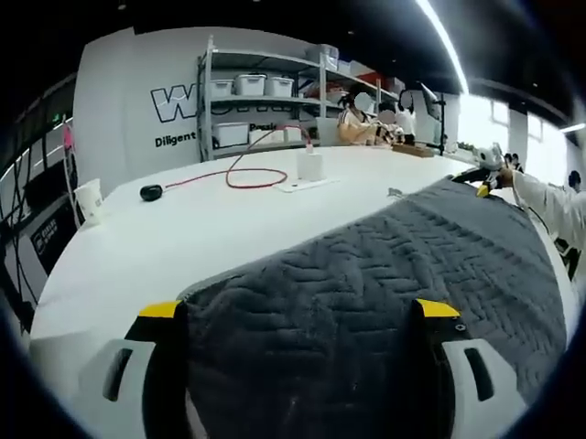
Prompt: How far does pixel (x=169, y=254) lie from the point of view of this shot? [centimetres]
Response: 16.0 cm

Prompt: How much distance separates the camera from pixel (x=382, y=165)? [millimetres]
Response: 512 mm

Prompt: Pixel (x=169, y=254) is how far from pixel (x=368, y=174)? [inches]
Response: 16.1 in

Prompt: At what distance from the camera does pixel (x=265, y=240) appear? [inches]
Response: 7.3 in

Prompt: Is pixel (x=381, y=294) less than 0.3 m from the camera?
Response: Yes

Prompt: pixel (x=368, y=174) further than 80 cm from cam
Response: No

